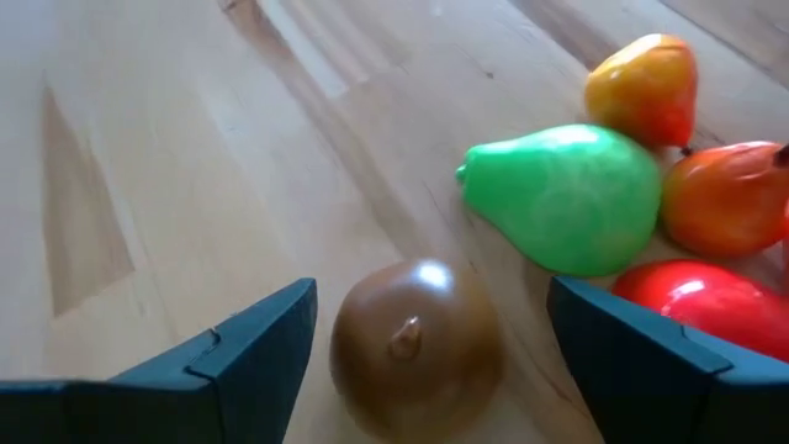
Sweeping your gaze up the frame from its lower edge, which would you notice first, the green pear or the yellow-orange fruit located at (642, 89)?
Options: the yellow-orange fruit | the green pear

the green pear

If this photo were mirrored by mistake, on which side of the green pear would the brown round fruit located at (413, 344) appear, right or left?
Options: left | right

right

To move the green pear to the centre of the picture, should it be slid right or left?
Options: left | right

left

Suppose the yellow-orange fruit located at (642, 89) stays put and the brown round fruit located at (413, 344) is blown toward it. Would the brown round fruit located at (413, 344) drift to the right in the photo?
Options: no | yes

yes

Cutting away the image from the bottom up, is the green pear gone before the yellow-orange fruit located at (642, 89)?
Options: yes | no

yes

